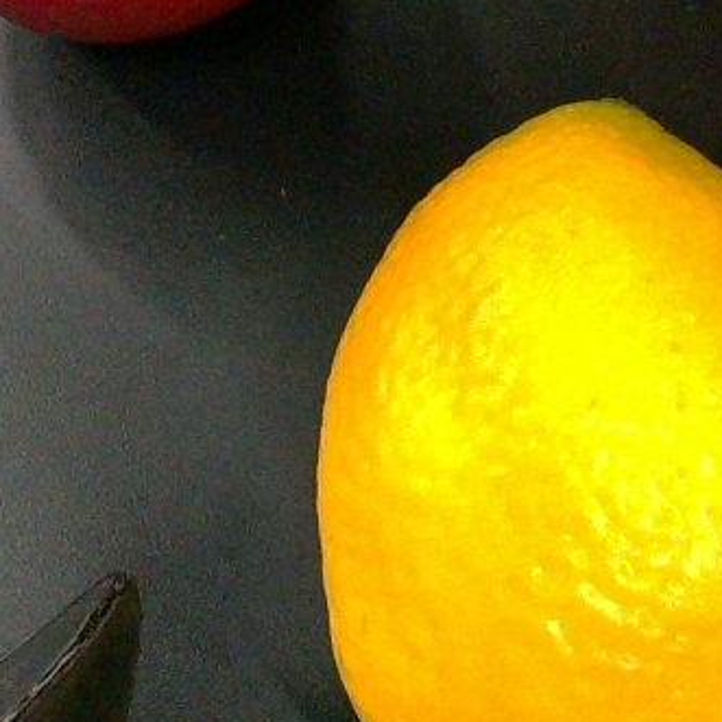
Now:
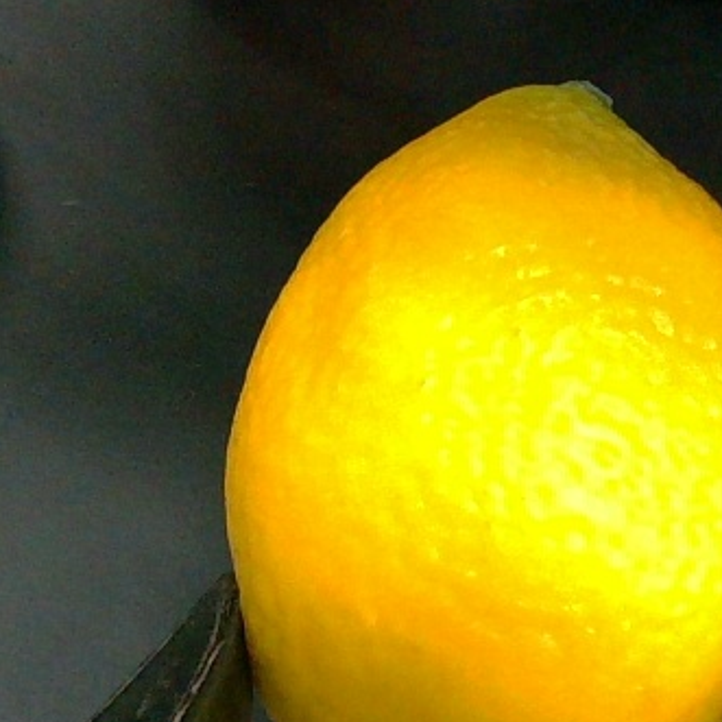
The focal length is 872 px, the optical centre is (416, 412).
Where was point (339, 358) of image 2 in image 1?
moved
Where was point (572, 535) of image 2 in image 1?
moved
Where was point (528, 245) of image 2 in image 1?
moved
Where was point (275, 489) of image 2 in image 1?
moved
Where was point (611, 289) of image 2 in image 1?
moved
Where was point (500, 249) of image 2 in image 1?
moved
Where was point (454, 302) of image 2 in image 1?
moved
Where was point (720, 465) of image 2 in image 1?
moved
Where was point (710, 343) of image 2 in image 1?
moved
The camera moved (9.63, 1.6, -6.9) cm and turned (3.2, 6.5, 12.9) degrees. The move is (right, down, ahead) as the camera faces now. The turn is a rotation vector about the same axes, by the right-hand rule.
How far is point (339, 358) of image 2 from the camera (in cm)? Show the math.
In image 1: it moved, so can't triangulate
Estimated depth ≈ 7.9 cm
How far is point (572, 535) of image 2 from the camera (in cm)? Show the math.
In image 1: it moved, so can't triangulate
Estimated depth ≈ 7.2 cm
